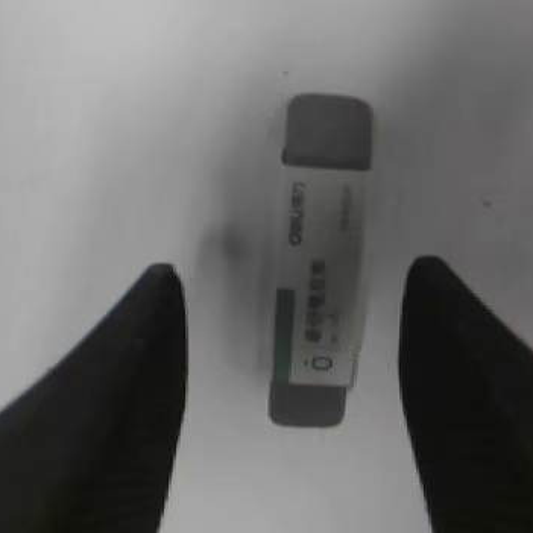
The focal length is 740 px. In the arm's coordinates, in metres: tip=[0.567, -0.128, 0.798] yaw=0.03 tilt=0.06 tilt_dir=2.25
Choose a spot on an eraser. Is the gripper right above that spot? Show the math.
Eraser: pixel (319, 261)
Spot straight below the gripper: (298, 280)
Gap right in the picture ≈ 0.003 m
Gap up in the picture ≈ 0.004 m
Picture right, in the arm's axes = (cos(yaw), sin(yaw)) = (cos(0.03), sin(0.03)) = (1.000, 0.030)
Picture up, in the arm's axes = (-sin(yaw), cos(yaw)) = (-0.030, 1.000)
Move = gap right × picture right + gap up × picture up = 0.003 × (1.000, 0.030) + 0.004 × (-0.030, 1.000) = (0.003, 0.004) m
Goal = tip + move = (0.567, -0.128) + (0.003, 0.004) = (0.570, -0.124) m
Length of the move = √(0.003² + 0.004²) = 0.005 m
Lined up (within 0.02 m)? 0.005 < 0.02, so yes
